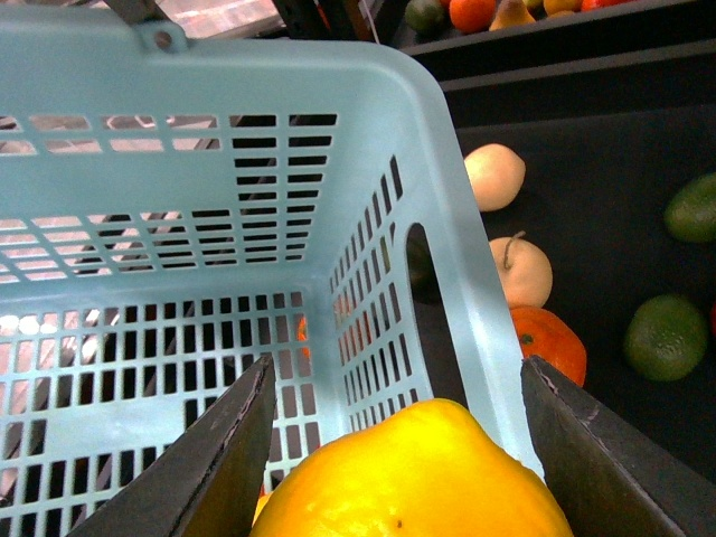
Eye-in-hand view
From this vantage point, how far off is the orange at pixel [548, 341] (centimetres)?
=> 37.8 cm
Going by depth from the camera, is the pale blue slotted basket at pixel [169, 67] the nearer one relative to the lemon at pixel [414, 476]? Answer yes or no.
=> no
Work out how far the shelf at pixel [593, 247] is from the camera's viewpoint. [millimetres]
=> 513 mm
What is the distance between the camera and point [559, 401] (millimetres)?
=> 81 mm
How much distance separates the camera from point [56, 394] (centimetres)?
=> 30.2 cm
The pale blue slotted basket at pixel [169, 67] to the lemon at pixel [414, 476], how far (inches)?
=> 7.5 in
